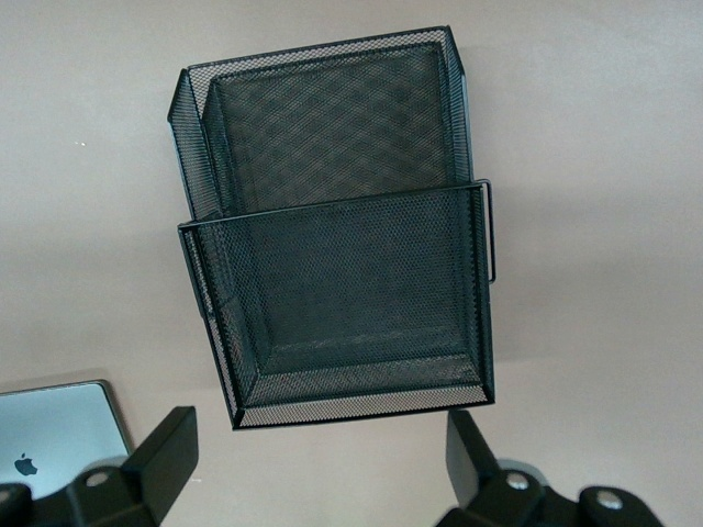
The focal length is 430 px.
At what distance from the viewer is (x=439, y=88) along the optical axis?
45.0 cm

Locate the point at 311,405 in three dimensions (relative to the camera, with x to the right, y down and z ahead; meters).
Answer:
(-0.041, 0.135, 0.408)

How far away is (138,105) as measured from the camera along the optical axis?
0.465 meters

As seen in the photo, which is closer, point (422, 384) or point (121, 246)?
point (422, 384)

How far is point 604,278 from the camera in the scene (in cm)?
50.2

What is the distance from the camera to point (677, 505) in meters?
0.591

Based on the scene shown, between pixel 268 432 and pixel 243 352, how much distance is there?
0.196 meters

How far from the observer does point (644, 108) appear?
0.449 metres

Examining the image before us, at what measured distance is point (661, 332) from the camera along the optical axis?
1.700 ft

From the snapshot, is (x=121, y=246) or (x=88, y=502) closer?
(x=88, y=502)

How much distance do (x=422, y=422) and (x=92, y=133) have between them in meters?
0.534

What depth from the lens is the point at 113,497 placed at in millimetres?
99

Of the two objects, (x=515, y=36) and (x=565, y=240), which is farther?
(x=565, y=240)

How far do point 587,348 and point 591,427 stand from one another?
11.9 centimetres

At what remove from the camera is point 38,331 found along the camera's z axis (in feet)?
1.794

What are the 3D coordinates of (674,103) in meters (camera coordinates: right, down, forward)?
(0.340, -0.172, 0.447)

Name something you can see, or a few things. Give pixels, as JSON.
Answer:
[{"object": "two-tier mesh basket", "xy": [330, 214]}]

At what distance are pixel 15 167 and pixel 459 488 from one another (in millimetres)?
585
